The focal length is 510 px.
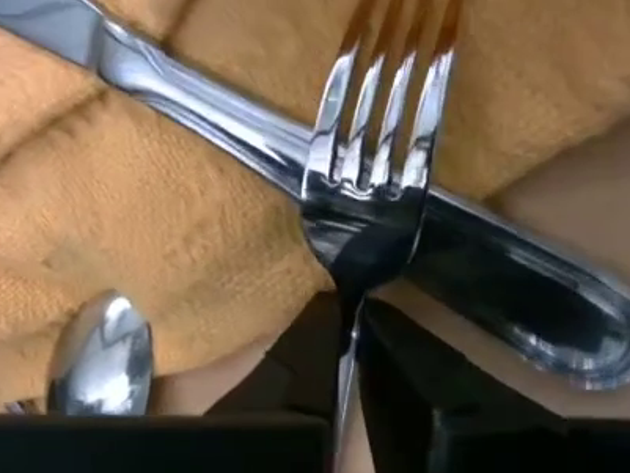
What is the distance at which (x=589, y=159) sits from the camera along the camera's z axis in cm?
8.0

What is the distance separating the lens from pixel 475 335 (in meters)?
0.096

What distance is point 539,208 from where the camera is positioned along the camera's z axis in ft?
0.276

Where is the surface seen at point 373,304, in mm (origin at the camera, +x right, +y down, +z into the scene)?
(11, 13, 101)

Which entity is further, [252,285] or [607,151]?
[252,285]

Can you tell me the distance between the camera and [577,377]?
8.6 centimetres

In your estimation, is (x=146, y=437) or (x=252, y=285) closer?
(x=146, y=437)

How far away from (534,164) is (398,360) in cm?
3.8

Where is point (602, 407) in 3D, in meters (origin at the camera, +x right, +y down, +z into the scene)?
(0.049, 0.029, 0.087)

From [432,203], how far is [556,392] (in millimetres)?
40

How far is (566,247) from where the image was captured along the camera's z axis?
0.084m

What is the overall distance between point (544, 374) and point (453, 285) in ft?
0.073

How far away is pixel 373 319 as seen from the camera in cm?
9.4

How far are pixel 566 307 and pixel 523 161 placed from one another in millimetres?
25

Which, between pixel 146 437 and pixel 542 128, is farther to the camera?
pixel 542 128

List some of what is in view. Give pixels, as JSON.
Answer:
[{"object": "knife", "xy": [181, 84]}, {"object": "spoon bowl", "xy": [102, 362]}, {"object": "fork", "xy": [387, 115]}]

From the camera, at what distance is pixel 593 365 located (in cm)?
8.5

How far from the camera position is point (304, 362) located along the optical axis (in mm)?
75
